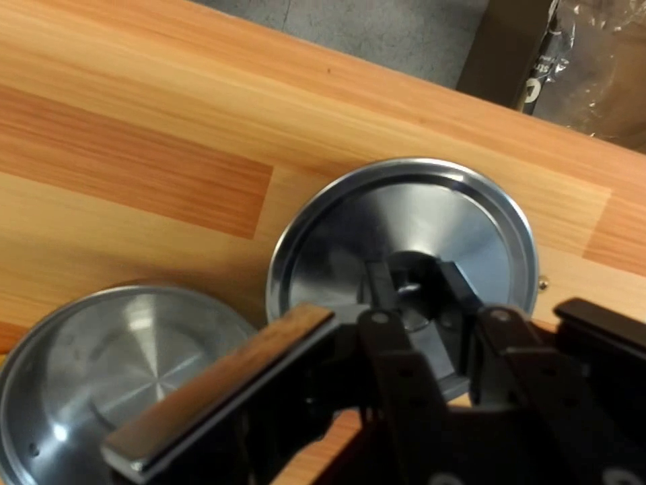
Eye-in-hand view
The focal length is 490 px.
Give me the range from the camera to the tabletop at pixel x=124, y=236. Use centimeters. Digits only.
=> 19.4
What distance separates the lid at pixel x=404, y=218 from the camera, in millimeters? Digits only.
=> 171
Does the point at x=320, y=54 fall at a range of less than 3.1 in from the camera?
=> no
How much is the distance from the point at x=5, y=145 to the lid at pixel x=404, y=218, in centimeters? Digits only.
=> 14.7
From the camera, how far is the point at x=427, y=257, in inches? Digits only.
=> 6.6
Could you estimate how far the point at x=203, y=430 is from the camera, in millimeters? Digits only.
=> 87
